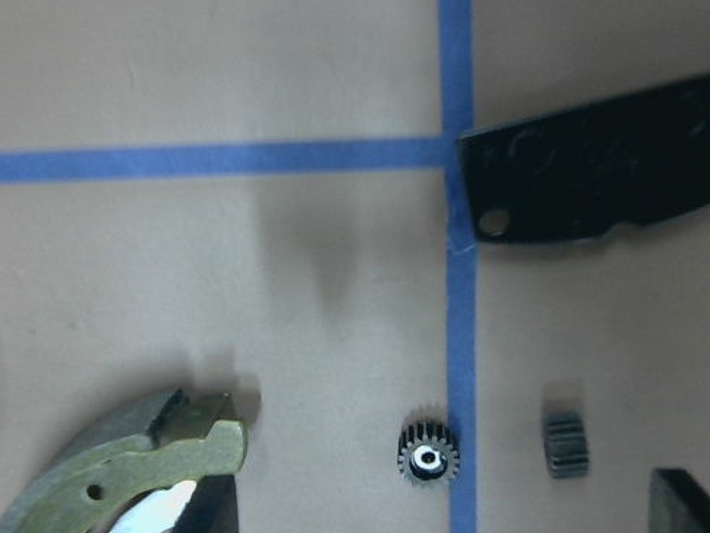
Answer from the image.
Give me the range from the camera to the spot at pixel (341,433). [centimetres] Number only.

24.2

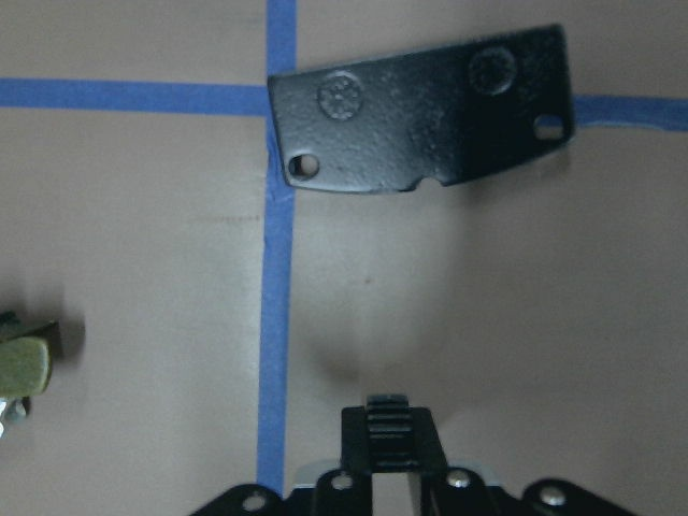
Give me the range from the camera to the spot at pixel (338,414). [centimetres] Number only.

17.6

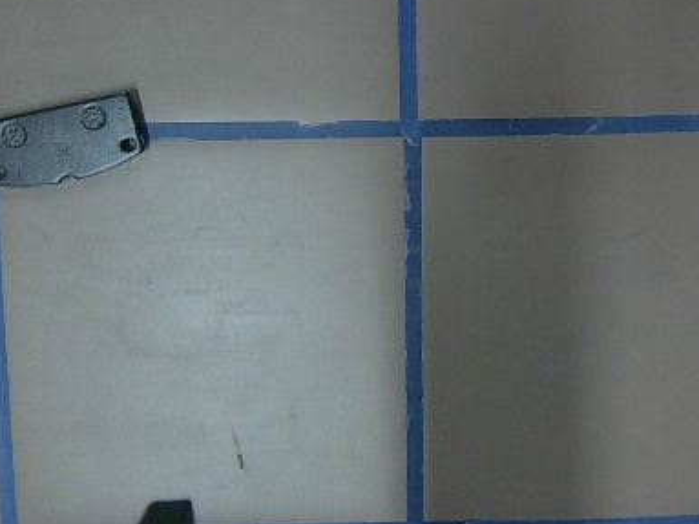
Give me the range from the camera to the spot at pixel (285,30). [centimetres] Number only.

46.4

